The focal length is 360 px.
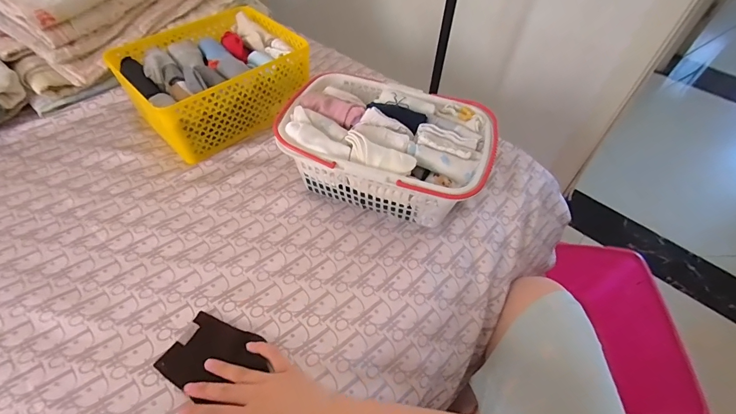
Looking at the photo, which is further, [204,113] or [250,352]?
[204,113]

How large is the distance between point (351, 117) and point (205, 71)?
0.886ft

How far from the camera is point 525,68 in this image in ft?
3.34

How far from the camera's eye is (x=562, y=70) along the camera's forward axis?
37.52 inches

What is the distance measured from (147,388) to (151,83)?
451 millimetres

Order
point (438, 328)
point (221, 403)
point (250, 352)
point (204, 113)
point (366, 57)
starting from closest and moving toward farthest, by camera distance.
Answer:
point (221, 403) < point (250, 352) < point (438, 328) < point (204, 113) < point (366, 57)

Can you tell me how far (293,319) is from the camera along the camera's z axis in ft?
1.44

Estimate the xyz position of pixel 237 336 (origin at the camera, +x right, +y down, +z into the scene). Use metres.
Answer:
(-0.151, 0.149, 0.416)

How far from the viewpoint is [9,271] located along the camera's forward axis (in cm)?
45.7

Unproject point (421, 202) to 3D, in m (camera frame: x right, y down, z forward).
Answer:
(0.071, -0.006, 0.475)

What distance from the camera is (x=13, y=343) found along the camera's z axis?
405 mm

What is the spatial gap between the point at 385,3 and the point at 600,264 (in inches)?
38.79

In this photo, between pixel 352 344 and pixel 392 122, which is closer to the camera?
pixel 352 344

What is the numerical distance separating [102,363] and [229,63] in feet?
1.52

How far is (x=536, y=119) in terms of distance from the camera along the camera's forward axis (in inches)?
42.26

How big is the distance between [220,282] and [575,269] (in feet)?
2.83

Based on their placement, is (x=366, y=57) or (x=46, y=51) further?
(x=366, y=57)

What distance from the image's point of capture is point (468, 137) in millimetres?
499

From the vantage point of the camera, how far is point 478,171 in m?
0.45

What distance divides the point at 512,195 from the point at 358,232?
0.829 ft

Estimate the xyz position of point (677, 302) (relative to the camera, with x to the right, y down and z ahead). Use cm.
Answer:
(85.9, 26.5, 100.0)

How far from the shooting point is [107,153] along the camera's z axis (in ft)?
1.93

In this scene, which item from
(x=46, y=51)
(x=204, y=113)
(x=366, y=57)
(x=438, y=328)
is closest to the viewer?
(x=438, y=328)
